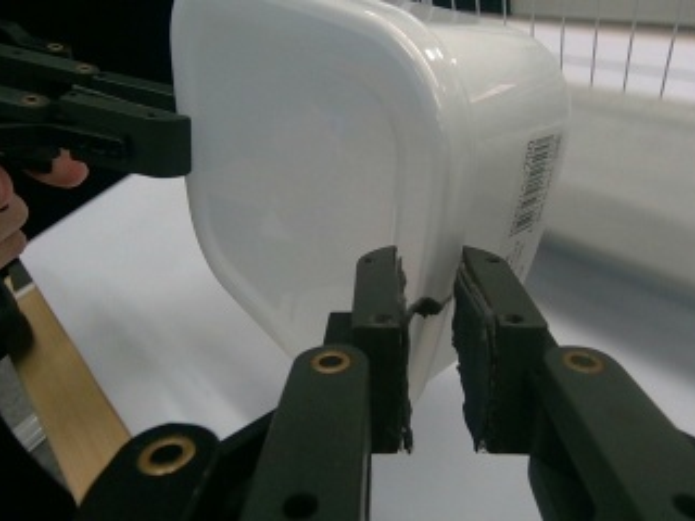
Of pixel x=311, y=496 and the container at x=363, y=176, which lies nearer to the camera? pixel x=311, y=496
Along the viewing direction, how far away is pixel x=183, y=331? 12.8 inches
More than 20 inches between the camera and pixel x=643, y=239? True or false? false
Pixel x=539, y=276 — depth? 10.5 inches
